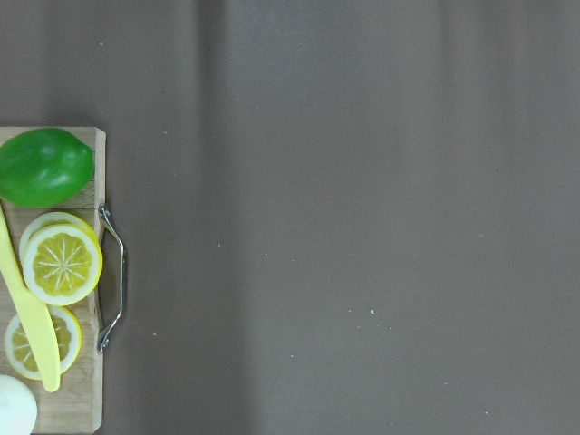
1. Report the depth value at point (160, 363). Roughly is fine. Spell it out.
Thirty-four centimetres.
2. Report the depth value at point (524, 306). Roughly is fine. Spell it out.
Thirty-four centimetres.
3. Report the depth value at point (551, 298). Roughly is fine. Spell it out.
Thirty-four centimetres.
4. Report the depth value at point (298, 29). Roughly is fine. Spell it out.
Thirty-four centimetres.
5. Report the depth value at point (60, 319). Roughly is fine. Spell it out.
Thirty-two centimetres.
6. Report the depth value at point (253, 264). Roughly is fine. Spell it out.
Thirty-four centimetres.
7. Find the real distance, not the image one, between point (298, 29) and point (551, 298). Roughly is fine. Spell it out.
Thirty centimetres.
